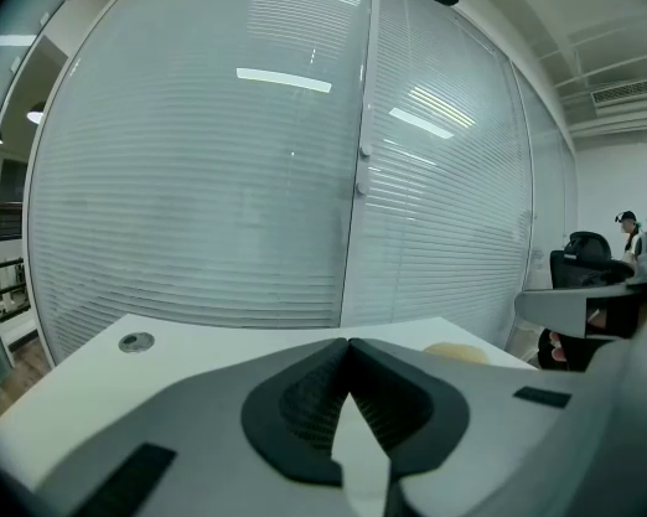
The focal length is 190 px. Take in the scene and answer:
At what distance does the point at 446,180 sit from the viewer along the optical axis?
1.601 feet

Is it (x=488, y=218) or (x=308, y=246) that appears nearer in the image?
(x=308, y=246)

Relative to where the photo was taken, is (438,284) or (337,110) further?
(438,284)

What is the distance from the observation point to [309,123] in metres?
0.381

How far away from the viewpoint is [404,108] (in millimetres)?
417

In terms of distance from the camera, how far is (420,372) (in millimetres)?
57

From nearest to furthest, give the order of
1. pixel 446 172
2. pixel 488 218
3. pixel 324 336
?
pixel 324 336 → pixel 446 172 → pixel 488 218

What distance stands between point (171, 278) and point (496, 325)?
130.4 cm

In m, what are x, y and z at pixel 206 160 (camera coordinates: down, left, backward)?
(-0.210, 0.265, -0.353)

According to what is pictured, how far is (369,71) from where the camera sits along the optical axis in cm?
37.1

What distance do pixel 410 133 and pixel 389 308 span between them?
0.520 m

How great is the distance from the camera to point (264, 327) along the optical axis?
0.449 m

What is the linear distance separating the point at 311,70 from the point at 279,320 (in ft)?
2.127

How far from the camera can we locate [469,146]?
0.488 metres

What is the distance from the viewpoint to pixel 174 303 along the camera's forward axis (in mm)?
393

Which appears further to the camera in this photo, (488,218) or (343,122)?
(488,218)

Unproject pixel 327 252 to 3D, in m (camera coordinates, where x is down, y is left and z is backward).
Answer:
(-0.015, -0.010, -0.451)

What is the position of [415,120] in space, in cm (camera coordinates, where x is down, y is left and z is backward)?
(-41.2, -26.9, -43.1)

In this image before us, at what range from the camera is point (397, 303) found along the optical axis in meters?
0.521

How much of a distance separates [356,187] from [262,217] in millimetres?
226

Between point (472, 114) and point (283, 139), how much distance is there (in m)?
0.738

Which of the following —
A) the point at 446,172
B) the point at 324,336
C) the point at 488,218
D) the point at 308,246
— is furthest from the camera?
the point at 488,218

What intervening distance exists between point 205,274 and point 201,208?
0.147m
